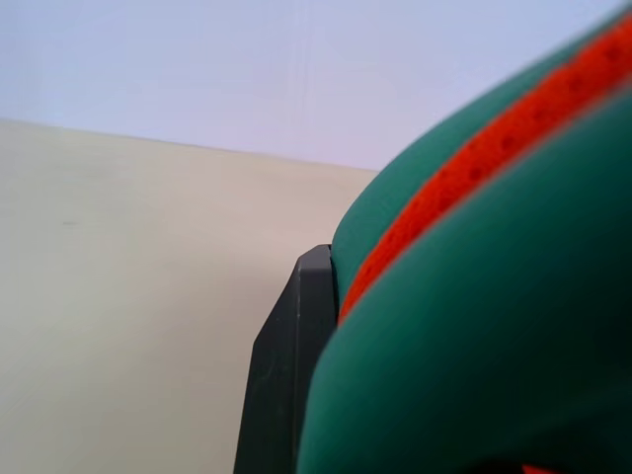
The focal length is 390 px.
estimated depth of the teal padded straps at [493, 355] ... 6.3 cm.
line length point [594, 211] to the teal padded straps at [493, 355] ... 2.8 cm.
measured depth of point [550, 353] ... 6.2 cm.
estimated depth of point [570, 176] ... 6.3 cm.
